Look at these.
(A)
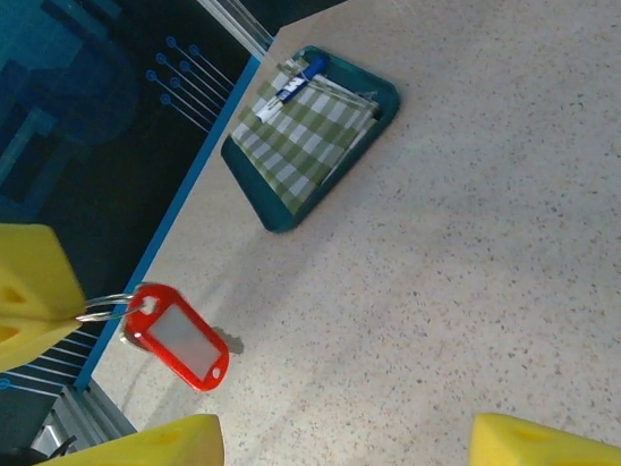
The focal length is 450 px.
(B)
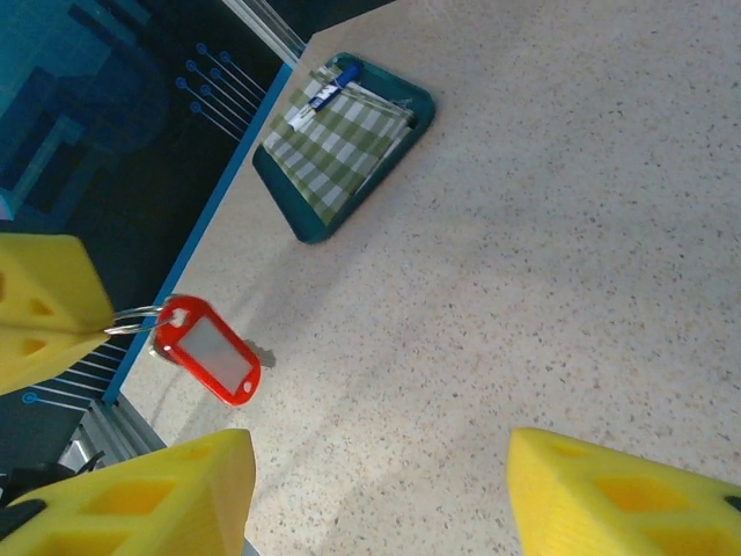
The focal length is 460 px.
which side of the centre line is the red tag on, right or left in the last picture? Left
